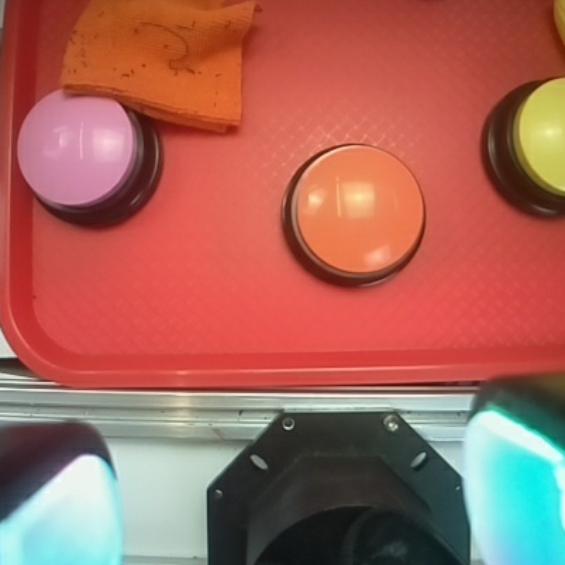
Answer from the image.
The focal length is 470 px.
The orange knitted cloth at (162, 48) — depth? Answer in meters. 0.272 meters, roughly.
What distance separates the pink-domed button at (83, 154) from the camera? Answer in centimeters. Estimated at 26.1 centimeters.
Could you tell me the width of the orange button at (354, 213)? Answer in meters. About 0.082 meters across.
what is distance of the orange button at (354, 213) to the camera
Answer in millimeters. About 268 millimeters from the camera.
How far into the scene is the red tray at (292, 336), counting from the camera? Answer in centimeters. Looks like 29.3 centimeters.
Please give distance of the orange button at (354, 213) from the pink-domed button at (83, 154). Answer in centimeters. That's roughly 15.8 centimeters.
